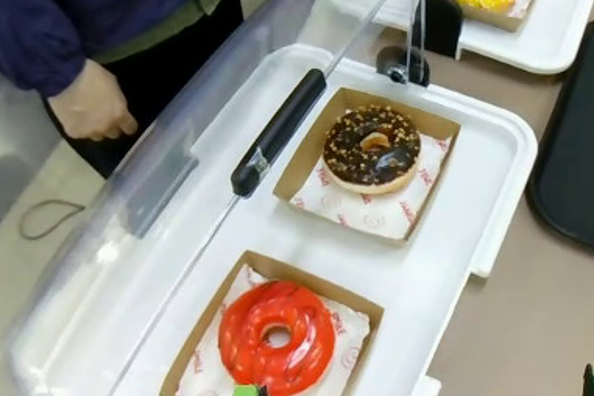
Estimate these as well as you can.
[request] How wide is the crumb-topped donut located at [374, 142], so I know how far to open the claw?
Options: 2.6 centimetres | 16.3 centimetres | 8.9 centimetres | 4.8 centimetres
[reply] 8.9 centimetres
